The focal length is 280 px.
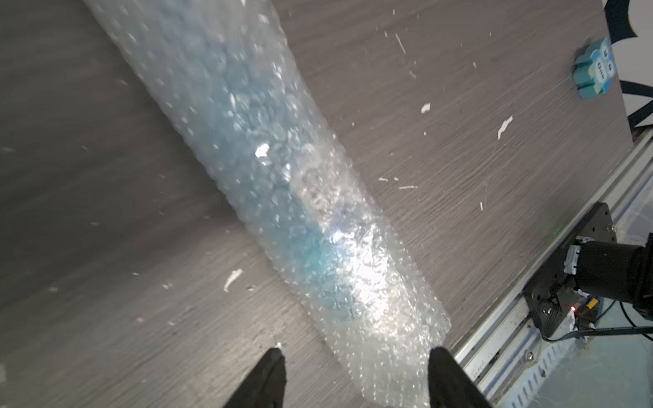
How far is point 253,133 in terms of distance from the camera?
0.140m

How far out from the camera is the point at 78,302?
162mm

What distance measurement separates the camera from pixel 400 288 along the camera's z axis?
16.2cm

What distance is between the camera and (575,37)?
350mm

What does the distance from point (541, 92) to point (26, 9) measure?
44.6 centimetres

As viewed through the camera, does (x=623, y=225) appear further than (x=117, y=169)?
Yes

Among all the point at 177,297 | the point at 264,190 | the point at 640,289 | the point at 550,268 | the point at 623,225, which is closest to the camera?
the point at 264,190

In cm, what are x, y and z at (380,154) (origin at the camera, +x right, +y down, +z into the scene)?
(4.7, -3.9, 23.3)

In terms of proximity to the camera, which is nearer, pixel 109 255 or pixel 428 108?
pixel 109 255

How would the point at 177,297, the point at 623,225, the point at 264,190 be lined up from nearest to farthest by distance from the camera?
the point at 264,190 → the point at 177,297 → the point at 623,225

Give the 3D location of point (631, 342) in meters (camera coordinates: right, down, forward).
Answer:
(0.503, 0.215, 0.408)

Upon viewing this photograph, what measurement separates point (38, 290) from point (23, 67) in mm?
107

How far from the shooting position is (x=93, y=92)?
0.543ft

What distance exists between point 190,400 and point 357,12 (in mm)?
287

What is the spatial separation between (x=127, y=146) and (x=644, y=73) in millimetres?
701

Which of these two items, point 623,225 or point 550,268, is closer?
point 550,268

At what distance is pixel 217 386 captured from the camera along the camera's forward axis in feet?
0.611

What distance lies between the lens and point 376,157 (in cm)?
23.2

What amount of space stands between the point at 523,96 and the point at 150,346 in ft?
1.346

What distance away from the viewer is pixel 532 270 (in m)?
0.312

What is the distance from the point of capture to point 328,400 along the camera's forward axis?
0.708 ft

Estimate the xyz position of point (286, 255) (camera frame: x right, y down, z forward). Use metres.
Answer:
(-0.022, 0.029, 0.164)

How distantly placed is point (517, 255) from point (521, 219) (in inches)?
1.55
